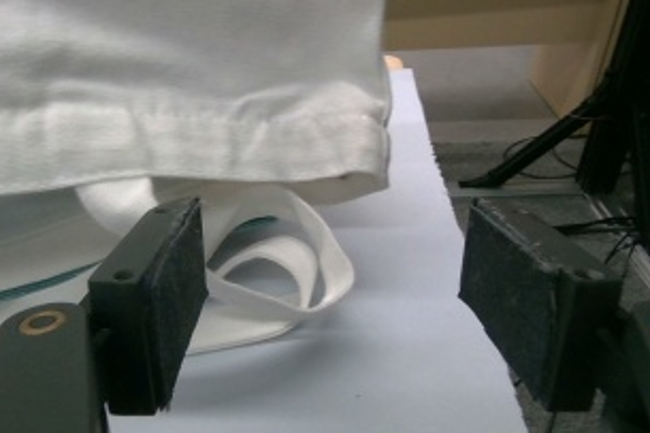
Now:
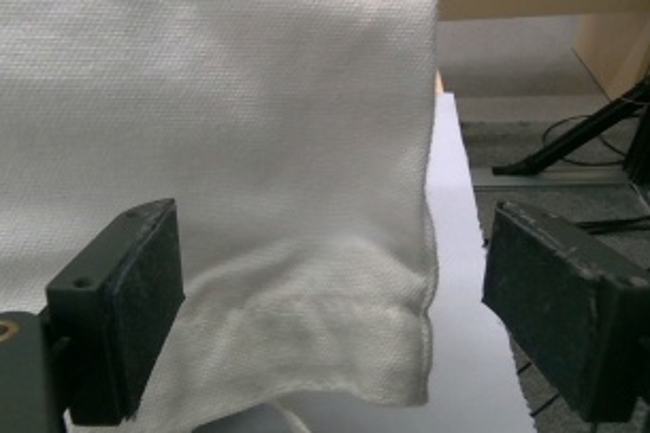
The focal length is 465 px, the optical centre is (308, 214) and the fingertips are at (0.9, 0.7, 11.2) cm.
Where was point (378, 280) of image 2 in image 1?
[354, 104]
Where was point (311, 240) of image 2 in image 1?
[312, 83]
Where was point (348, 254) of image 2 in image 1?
[336, 90]
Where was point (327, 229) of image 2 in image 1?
[321, 75]
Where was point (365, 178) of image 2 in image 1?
[345, 40]
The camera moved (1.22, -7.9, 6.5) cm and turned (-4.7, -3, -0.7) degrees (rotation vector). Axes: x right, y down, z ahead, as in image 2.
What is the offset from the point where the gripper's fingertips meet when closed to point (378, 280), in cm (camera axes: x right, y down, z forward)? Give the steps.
In image 1: (354, 104)
Lens distortion: small
Without the rotation = (354, 104) rotated by (4.7, 3, 0.7) degrees = (382, 63)
Disparity in y = 63 - 280 = -217 px
Pixels from centre = 63 - 214 = -151 px
Depth = (focal length * move down - pixels from centre * move ahead) / disparity = (465 * (-7.9) - (-151) * 6.5) / (-217) = (-3673.5 - (-981.5)) / (-217) = -2692 / (-217) = 12.4 cm
Right of the camera = (x - centre x) * depth / focal length = (378 - 308) * 12.4 / 465 = 1.9 cm
Down from the camera = (y - centre y) * depth / focal length = (280 - 214) * 12.4 / 465 = 1.8 cm
Offset = (right, down, depth) - fingertips = (1.9, 1.8, 12.4) - (0.9, 0.7, 11.2) = (1.0, 1.1, 1.2) cm
Between the fingers? maybe
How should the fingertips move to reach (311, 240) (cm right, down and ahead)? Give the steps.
In image 1: (312, 83)
Lens distortion: small
Without the rotation = (312, 83) rotated by (4.7, 3, 0.7) degrees = (339, 41)
Disparity in y = 41 - 240 = -199 px
Pixels from centre = 41 - 214 = -173 px
Depth = (focal length * move down - pixels from centre * move ahead) / disparity = (465 * (-7.9) - (-173) * 6.5) / (-199) = (-3673.5 - (-1124.5)) / (-199) = -2549 / (-199) = 12.8 cm
Right of the camera = (x - centre x) * depth / focal length = (311 - 308) * 12.8 / 465 = 0.1 cm
Down from the camera = (y - centre y) * depth / focal length = (240 - 214) * 12.8 / 465 = 0.7 cm
Offset = (right, down, depth) - fingertips = (0.1, 0.7, 12.8) - (0.9, 0.7, 11.2) = (-0.8, 0.0, 1.6) cm
Between the fingers? maybe
